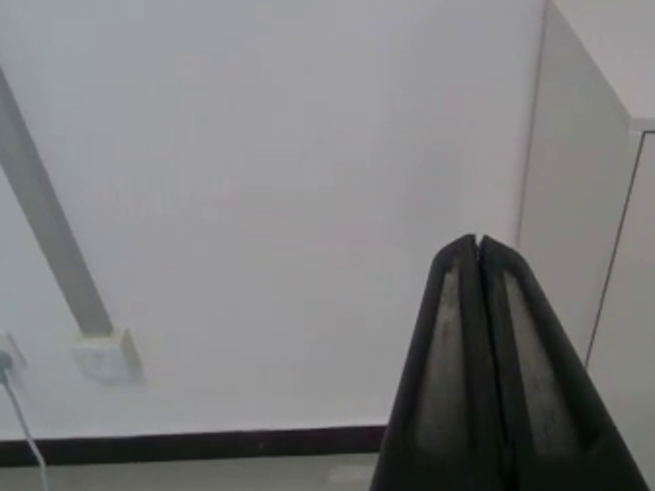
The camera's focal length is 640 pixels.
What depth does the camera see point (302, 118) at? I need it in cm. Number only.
65
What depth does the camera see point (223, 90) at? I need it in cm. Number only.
64
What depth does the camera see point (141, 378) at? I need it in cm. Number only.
88
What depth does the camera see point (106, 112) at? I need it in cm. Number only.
66
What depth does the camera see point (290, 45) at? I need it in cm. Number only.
61
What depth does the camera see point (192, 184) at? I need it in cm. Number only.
70
